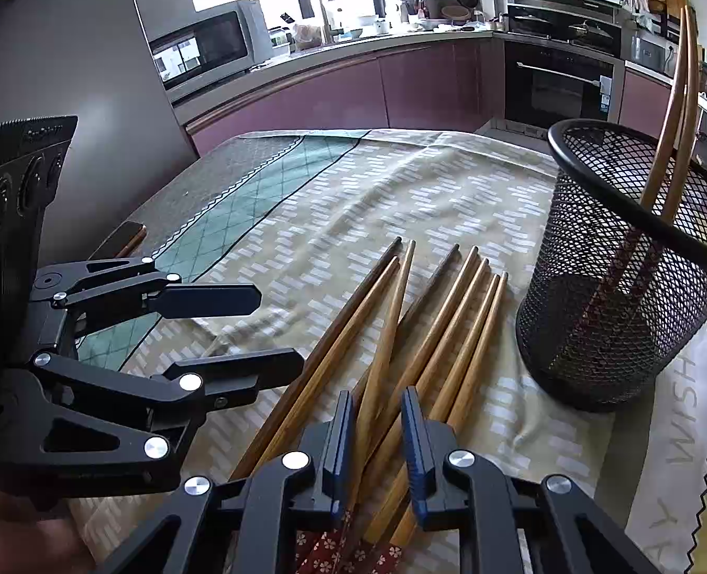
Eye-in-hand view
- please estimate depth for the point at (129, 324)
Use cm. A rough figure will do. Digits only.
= 21
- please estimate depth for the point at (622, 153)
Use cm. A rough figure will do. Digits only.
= 9
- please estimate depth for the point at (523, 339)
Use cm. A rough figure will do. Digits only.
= 13
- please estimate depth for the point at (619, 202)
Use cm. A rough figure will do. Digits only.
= 6
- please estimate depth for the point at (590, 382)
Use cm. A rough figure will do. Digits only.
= 10
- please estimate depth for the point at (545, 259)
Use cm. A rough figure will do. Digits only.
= 11
